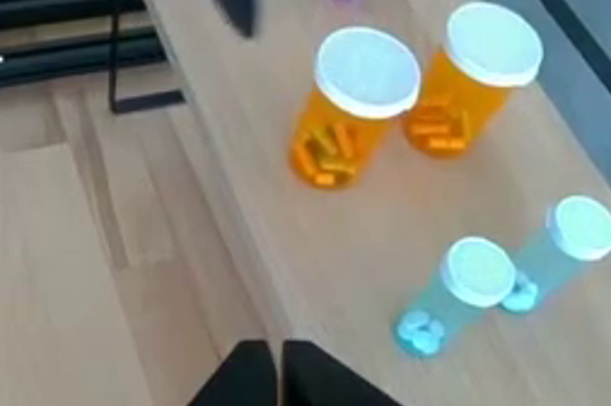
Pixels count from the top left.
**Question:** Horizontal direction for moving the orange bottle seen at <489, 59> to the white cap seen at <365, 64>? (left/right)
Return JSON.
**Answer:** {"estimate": "left"}

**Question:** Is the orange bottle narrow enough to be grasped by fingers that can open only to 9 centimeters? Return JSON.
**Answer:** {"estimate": true}

